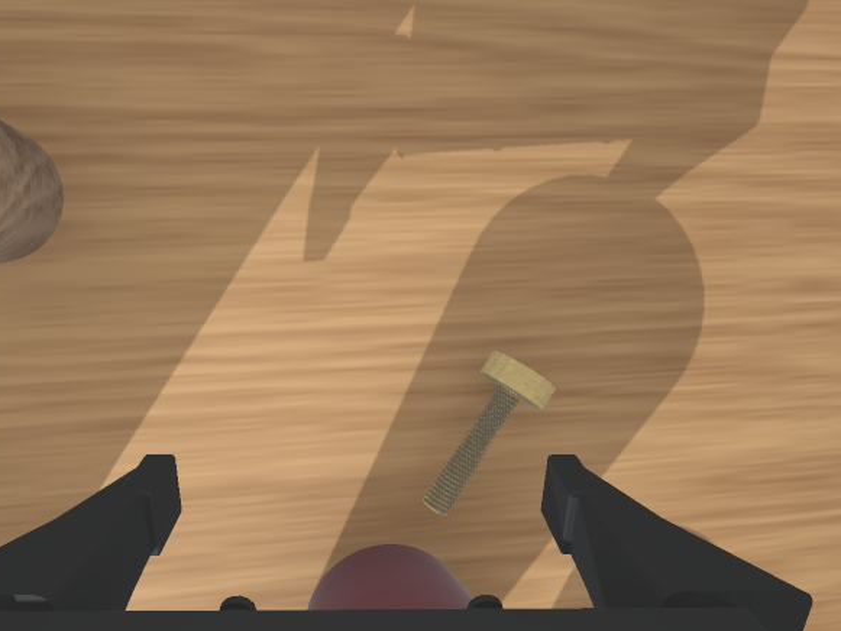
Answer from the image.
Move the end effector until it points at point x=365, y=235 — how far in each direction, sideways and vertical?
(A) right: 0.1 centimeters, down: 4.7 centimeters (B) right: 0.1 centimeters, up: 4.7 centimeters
(B)
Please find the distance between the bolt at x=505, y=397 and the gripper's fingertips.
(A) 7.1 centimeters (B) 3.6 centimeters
(A)
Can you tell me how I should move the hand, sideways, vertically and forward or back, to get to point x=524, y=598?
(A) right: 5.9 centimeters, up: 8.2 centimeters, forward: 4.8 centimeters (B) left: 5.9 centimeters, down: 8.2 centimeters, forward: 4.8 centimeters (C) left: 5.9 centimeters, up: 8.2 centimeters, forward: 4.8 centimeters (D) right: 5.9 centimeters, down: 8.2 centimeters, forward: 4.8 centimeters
(D)
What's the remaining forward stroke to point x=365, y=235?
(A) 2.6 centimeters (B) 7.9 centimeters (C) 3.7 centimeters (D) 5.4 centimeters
(B)
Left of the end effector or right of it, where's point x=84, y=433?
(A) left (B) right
(A)
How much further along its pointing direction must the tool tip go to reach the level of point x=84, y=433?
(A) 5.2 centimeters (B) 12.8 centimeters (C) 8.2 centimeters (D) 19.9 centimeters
(A)
